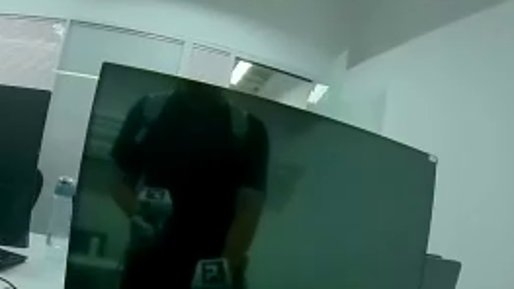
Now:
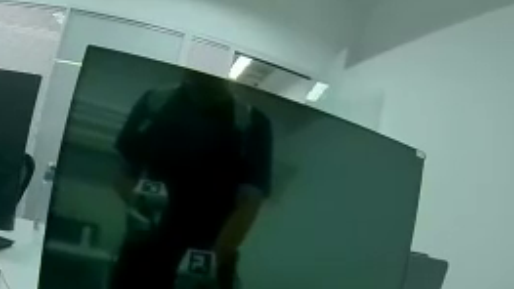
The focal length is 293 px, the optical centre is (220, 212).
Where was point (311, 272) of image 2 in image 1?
[332, 280]
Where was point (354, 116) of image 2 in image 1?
[356, 118]
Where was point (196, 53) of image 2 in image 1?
[196, 60]
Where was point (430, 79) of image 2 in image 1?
[432, 77]
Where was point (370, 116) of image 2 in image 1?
[372, 117]
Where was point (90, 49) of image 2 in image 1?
[106, 66]
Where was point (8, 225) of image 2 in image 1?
[23, 242]
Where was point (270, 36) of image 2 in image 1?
[270, 40]
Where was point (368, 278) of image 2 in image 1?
[387, 283]
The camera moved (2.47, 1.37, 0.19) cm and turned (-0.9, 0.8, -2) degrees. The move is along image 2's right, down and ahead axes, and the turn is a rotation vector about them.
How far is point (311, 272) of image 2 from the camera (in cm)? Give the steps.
In image 1: (332, 280)
Lens distortion: too large to triangulate
Depth by eye: about 45.3 cm
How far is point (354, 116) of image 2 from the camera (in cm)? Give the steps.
In image 1: (356, 118)
Lens distortion: too large to triangulate
Depth by eye: about 255.5 cm
